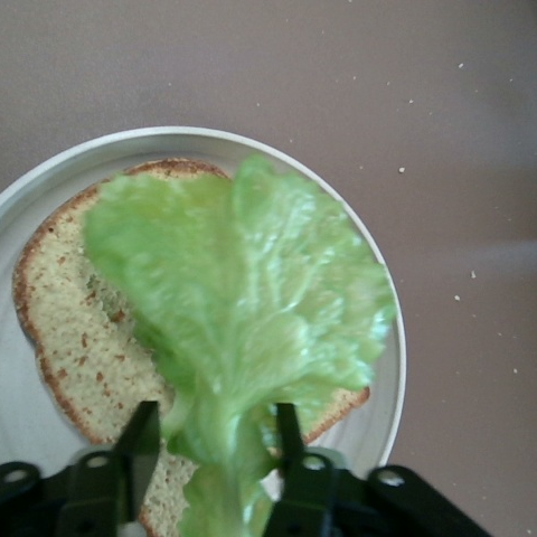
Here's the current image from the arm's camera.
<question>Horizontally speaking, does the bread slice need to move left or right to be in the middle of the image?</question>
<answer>right</answer>
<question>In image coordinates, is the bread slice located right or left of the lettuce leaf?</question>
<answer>left</answer>
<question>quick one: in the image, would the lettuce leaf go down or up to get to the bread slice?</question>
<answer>down</answer>
